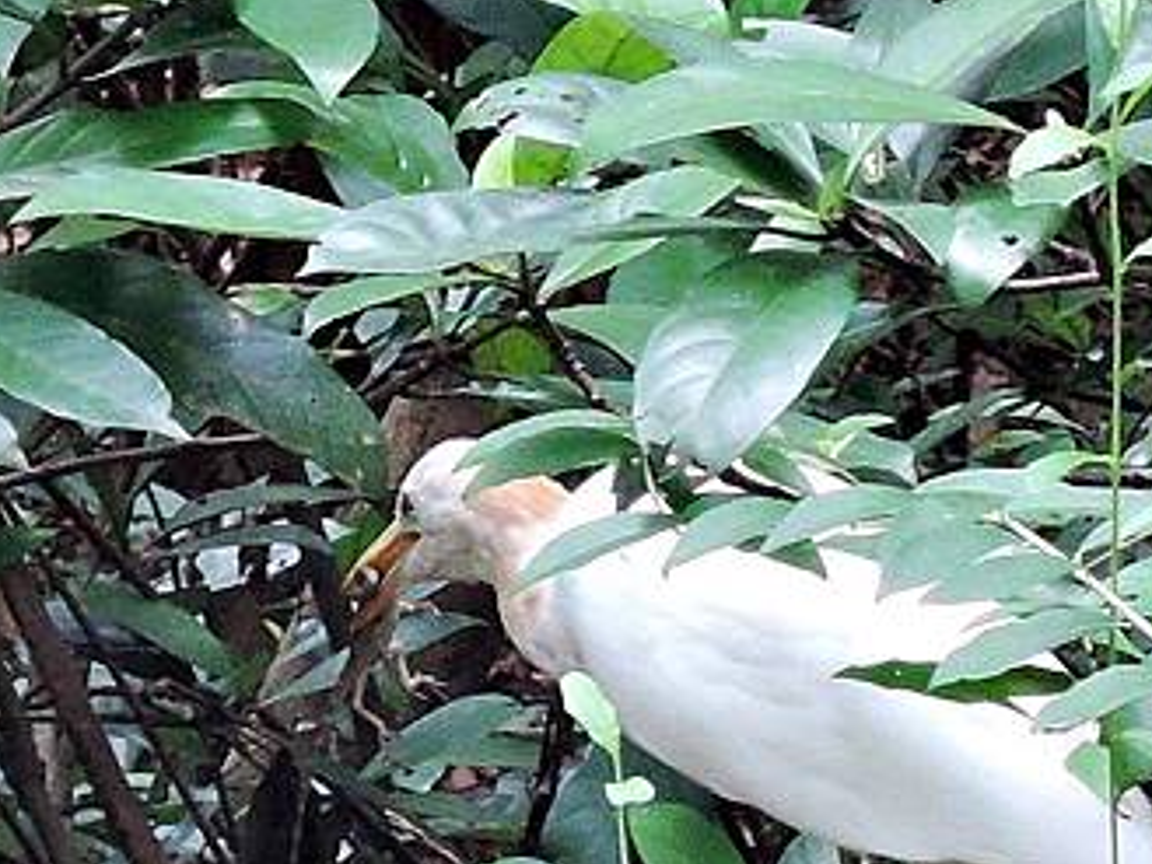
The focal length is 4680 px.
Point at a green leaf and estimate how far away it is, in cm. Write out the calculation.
Pixel: (761, 103)
Endpoints: (586, 120), (1003, 117)
Apparent size = √((1003 - 586)² + (120 - 117)²) = 417 px
Physical size ≈ 18.0 cm
Depth = focal length · physical size / apparent size = 4680 · 18.0 / 417 = 202.0 cm
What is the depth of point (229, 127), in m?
2.274
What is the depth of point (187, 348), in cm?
236.4
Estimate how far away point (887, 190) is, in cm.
220.4
